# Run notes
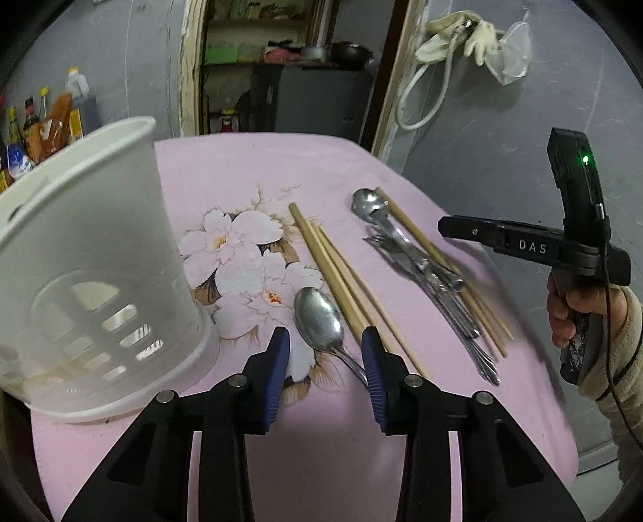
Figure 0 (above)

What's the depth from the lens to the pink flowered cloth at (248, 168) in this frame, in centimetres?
29.1 centimetres
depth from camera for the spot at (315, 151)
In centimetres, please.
36.8 centimetres
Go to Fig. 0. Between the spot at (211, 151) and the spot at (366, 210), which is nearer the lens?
the spot at (366, 210)
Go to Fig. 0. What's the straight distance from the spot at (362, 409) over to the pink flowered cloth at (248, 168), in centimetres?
29.5 centimetres
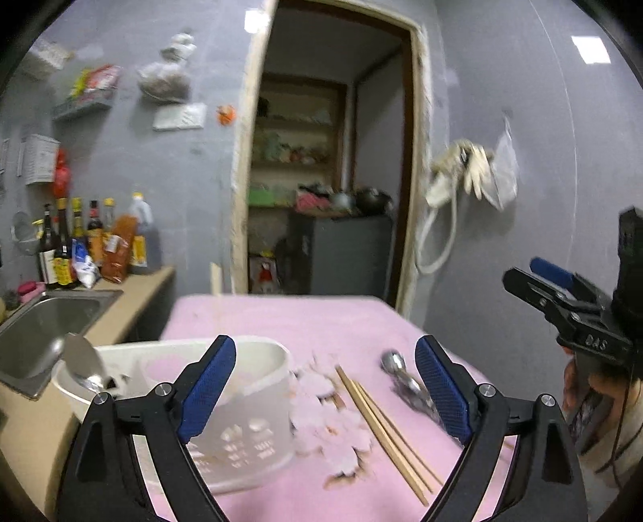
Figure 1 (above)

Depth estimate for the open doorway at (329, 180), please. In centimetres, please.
211.5 centimetres
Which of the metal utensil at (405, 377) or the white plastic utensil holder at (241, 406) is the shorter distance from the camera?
the white plastic utensil holder
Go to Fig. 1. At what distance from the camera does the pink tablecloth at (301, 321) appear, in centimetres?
46.0 centimetres
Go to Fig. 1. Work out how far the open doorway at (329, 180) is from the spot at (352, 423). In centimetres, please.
211.5 centimetres
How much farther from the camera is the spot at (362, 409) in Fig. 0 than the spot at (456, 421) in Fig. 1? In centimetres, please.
6.6 centimetres
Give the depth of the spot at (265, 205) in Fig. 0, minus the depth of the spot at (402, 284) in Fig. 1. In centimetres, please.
-84.9 centimetres
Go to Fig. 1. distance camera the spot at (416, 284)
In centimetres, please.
106.0 centimetres
